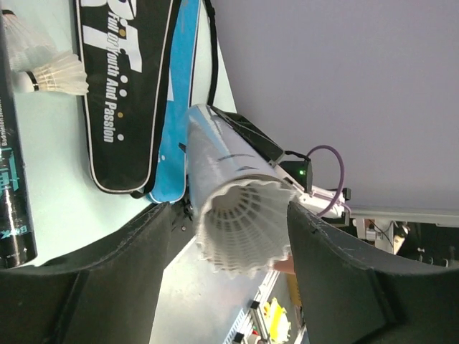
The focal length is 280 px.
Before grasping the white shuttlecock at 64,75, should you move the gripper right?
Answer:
No.
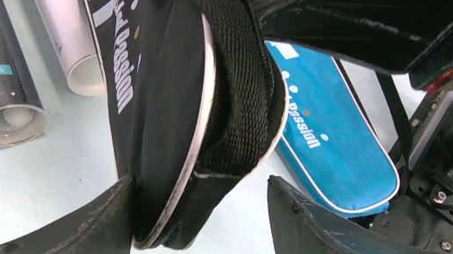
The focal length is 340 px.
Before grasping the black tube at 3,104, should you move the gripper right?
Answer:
No.
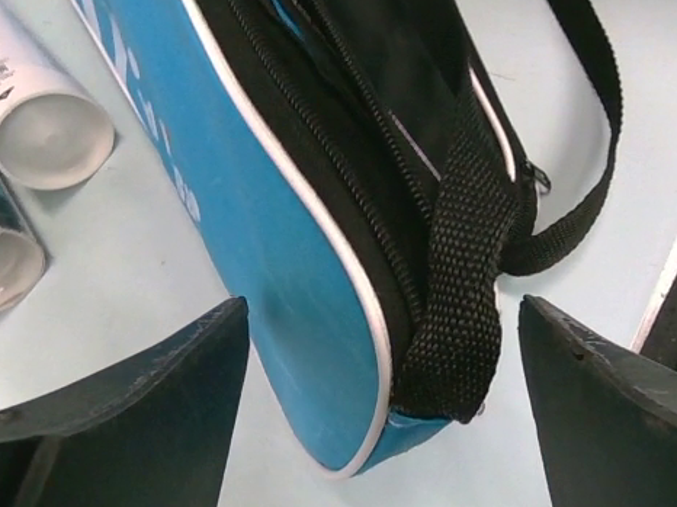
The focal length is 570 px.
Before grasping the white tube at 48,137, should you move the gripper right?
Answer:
No.
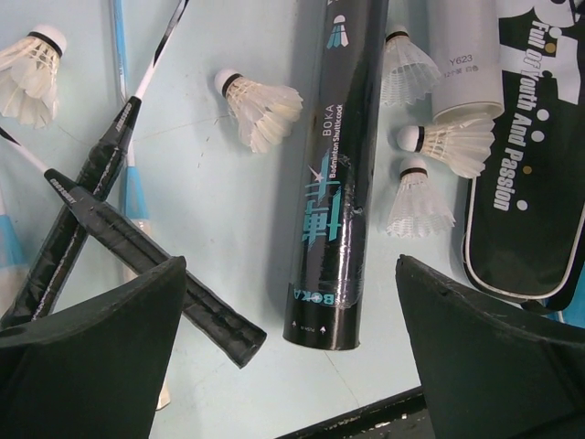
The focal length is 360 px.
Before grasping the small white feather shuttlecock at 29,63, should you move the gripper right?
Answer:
No.
